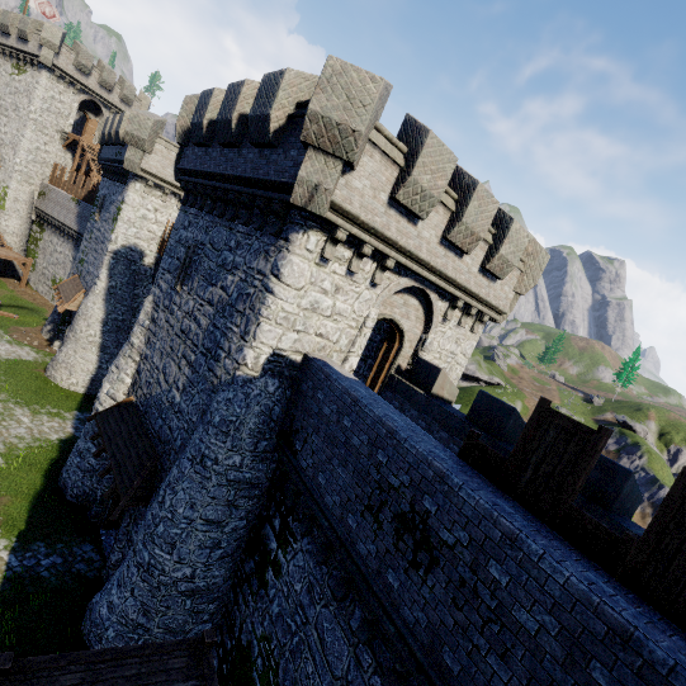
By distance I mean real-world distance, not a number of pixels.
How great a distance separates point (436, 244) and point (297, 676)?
39.0 feet

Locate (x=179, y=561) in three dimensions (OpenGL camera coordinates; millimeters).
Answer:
(-4374, -5875, -10730)

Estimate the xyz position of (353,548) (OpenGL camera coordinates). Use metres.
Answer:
(0.21, -4.02, -7.70)

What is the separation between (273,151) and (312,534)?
10061 mm

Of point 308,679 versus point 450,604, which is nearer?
point 450,604

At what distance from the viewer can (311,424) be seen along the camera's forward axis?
33.9 feet

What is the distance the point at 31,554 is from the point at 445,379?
1535cm

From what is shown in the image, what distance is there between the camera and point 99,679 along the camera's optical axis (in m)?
7.95

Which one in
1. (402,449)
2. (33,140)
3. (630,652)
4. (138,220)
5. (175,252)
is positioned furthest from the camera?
(33,140)

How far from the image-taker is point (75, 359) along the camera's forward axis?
26104 millimetres

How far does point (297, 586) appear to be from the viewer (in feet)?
31.6

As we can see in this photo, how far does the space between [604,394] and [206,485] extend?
83157 mm

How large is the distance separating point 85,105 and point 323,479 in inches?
2063

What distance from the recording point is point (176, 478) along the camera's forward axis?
1121 centimetres

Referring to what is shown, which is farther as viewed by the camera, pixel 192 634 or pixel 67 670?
pixel 192 634

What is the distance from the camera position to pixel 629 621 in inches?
159

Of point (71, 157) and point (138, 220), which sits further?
point (71, 157)

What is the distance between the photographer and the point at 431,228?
12.3 m

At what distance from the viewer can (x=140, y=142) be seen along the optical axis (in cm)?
2419

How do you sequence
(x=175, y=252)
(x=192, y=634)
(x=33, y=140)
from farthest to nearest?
(x=33, y=140) → (x=175, y=252) → (x=192, y=634)

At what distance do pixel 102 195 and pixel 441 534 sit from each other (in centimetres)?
3266

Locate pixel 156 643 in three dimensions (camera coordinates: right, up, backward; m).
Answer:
(-4.23, -6.85, -9.01)

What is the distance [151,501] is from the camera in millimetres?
12264
